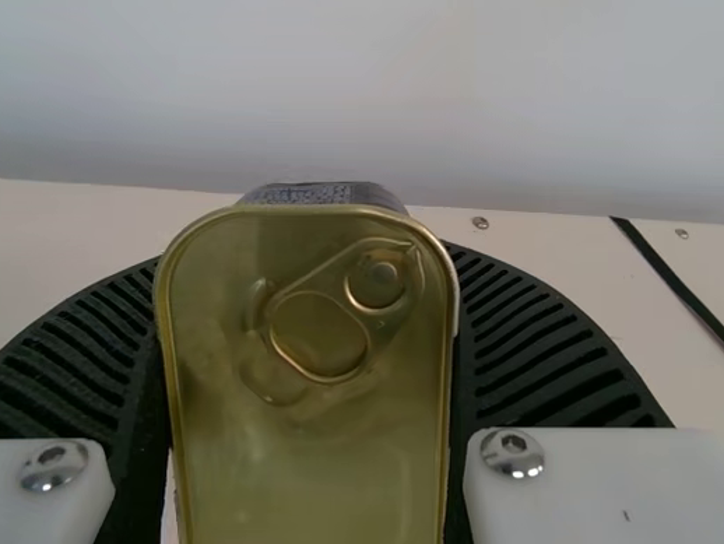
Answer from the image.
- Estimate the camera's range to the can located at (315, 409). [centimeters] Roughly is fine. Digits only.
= 10
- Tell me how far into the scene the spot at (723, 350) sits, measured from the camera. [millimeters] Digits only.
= 432
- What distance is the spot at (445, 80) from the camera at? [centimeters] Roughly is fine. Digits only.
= 41
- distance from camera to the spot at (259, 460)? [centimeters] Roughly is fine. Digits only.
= 11
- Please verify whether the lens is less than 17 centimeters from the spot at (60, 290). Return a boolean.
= False
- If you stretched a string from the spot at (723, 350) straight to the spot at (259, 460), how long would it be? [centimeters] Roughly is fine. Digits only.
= 45
